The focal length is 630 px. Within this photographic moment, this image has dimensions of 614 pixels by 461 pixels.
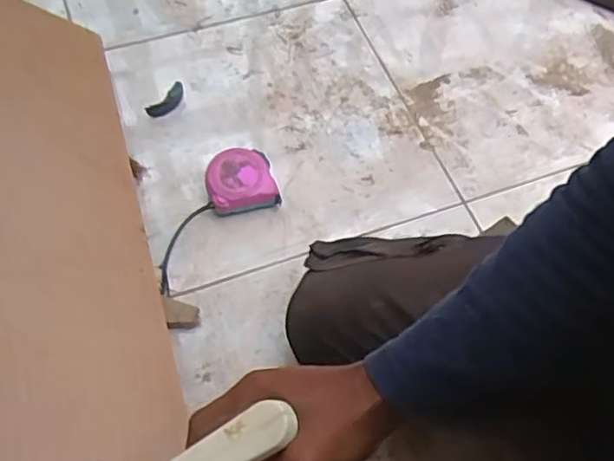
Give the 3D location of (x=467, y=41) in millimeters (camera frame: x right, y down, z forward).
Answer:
(233, -276, 917)

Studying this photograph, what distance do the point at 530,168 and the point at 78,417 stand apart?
24.11 inches

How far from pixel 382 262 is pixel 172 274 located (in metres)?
0.268

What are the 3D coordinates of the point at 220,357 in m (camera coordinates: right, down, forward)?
(-0.092, 0.136, 0.674)

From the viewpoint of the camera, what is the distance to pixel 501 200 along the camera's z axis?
78.3 centimetres

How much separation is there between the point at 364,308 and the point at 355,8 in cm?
55.8

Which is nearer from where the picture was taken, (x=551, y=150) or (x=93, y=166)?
(x=93, y=166)

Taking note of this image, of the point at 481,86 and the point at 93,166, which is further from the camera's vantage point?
the point at 481,86

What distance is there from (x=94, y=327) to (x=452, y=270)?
0.311 metres

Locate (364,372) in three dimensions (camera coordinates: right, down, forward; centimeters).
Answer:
(3.4, 8.4, 37.3)

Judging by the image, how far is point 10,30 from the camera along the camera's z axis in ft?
2.310

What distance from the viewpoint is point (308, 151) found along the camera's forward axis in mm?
809

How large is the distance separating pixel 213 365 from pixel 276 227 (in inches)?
6.99

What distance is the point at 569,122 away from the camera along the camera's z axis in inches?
33.56

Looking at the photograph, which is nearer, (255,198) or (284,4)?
(255,198)

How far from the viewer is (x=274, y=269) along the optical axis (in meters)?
0.723

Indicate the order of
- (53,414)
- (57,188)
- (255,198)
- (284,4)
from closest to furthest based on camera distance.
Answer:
1. (53,414)
2. (57,188)
3. (255,198)
4. (284,4)

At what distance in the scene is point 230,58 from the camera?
0.880 meters

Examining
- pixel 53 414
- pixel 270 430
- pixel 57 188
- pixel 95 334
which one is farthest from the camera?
pixel 57 188

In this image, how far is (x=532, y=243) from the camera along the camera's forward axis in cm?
34.8

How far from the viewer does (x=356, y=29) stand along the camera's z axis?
91.8 centimetres

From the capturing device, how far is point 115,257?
61.1 centimetres
